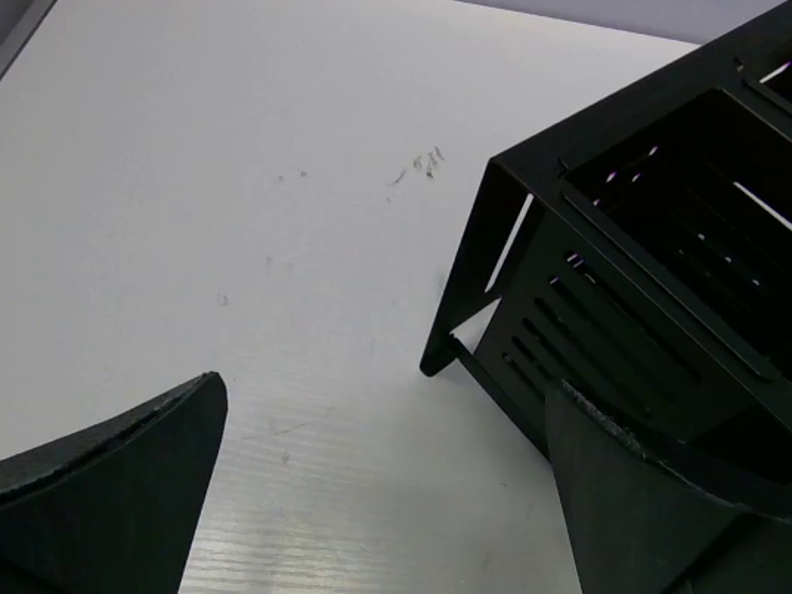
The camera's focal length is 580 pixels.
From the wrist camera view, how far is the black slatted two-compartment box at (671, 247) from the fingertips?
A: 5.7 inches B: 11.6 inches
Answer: A: 5.7 inches
